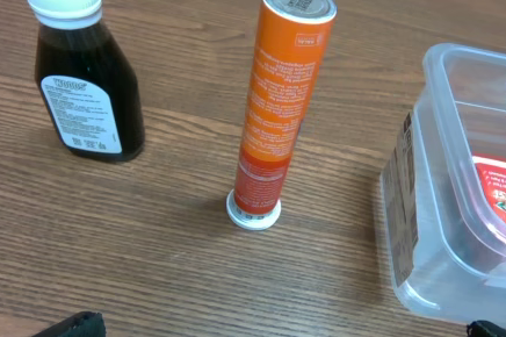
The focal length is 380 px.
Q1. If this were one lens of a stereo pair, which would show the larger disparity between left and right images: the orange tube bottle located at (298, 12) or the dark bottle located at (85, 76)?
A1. The orange tube bottle

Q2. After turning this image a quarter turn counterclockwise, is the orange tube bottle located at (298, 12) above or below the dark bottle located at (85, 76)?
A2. Above

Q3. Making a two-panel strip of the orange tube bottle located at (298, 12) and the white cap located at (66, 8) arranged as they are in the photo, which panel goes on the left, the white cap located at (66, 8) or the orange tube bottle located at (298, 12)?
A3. The white cap

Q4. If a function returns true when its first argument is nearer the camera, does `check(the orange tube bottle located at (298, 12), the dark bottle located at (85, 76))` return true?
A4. Yes

